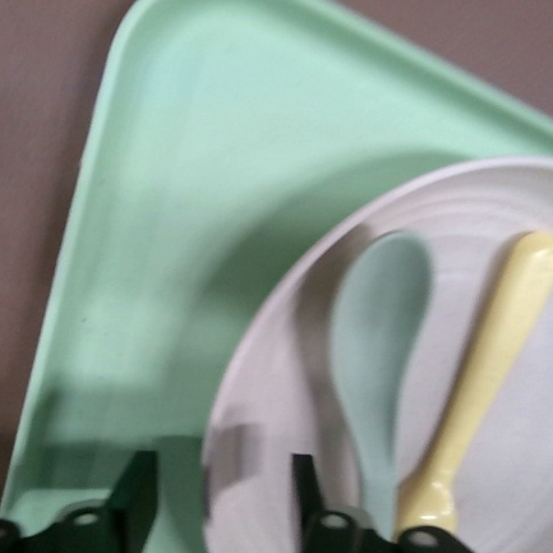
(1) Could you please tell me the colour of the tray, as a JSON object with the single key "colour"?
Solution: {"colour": "light green"}
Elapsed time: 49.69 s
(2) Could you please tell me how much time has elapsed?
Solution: 49.69 s
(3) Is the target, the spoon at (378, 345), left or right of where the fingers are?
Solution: right
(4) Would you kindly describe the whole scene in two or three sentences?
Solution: A light green tray with rounded corners rests on a brownish surface, with a pale, round plate or shallow bowl on it. A blue-green spoon and a utensil with a yellow handle lie on the plate. Black gripper parts show along the bottom edge, and shadows fall across the tray and plate.
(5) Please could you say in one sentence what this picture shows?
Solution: The picture shows a blue-green spoon and a yellow-handled utensil on a pale round dish, which sits on a light green tray.
